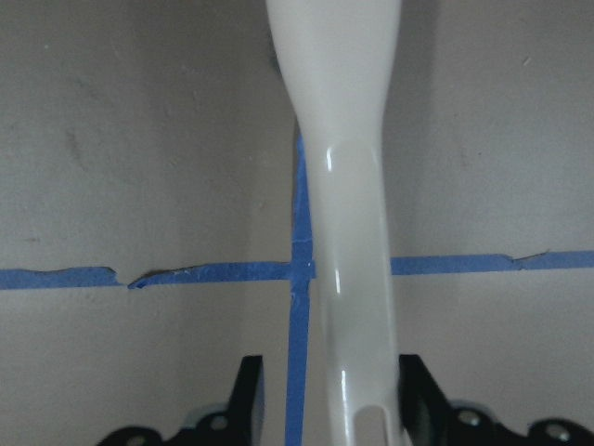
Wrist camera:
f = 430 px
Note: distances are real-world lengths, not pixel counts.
### What's the length of the vector from the spot at <222, 33> to the spot at <395, 16>? Tell me briefly.
Roughly 7.2 cm.

### What's the length of the vector from the spot at <160, 123> to the spot at <291, 237>? Tell me briefly.
Roughly 7.4 cm.

### What's the length of the vector from the spot at <217, 418> to the spot at <141, 99>? Tell me briefly.
Roughly 11.9 cm.

